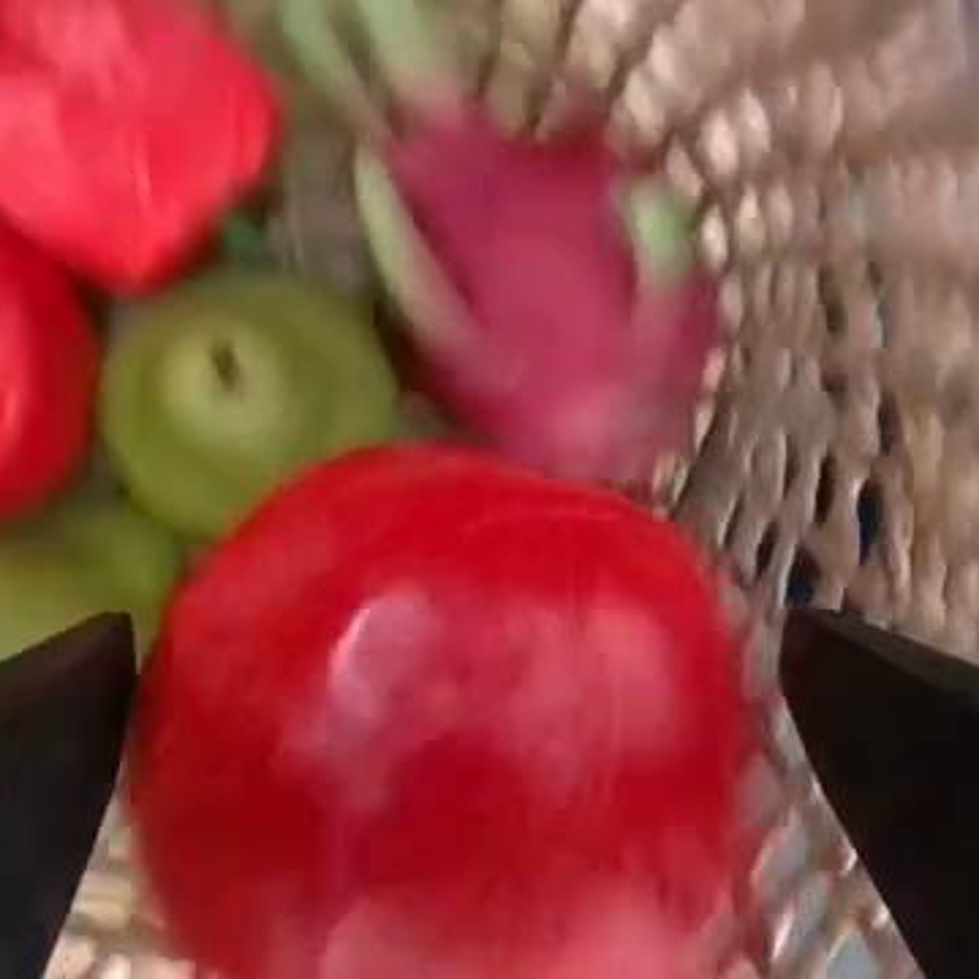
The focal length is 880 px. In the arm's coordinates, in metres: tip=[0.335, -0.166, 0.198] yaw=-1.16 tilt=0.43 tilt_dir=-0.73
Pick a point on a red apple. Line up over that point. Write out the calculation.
Red apple: at (436, 722)
Where the gripper would land: (459, 652)
Gap right in the image ≈ -0.013 m
Gap up in the image ≈ 0.000 m
Image right, in the arm's axes = (cos(yaw), sin(yaw)) = (cos(-1.16), sin(-1.16)) = (0.399, -0.917)
Image up, in the arm's axes = (-sin(yaw), cos(yaw)) = (0.917, 0.399)
Move = gap right × image right + gap up × image up = -0.013 × (0.399, -0.917) + 0.000 × (0.917, 0.399) = (-0.005, 0.012) m
New position = tip + move = (0.335, -0.166) + (-0.005, 0.012) = (0.330, -0.154) m
Distance to move = √((-0.005)² + 0.012²) = 0.013 m
Lined up before the move (within 0.02 m)? 0.013 < 0.02, so yes
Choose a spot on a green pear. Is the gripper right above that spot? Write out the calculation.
Green pear: at (235, 395)
Where the gripper would land: (459, 652)
Gap right in the image ≈ -0.004 m
Gap up in the image ≈ 0.027 m
Image right, in the arm's axes = (cos(yaw), sin(yaw)) = (cos(-1.16), sin(-1.16)) = (0.399, -0.917)
Image up, in the arm's axes = (-sin(yaw), cos(yaw)) = (0.917, 0.399)
Move = gap right × image right + gap up × image up = -0.004 × (0.399, -0.917) + 0.027 × (0.917, 0.399) = (0.023, 0.014) m
New position = tip + move = (0.335, -0.166) + (0.023, 0.014) = (0.358, -0.152) m
Distance to move = √(0.023² + 0.014²) = 0.027 m
Lined up (within 0.02 m)? 0.027 ≥ 0.02, so no
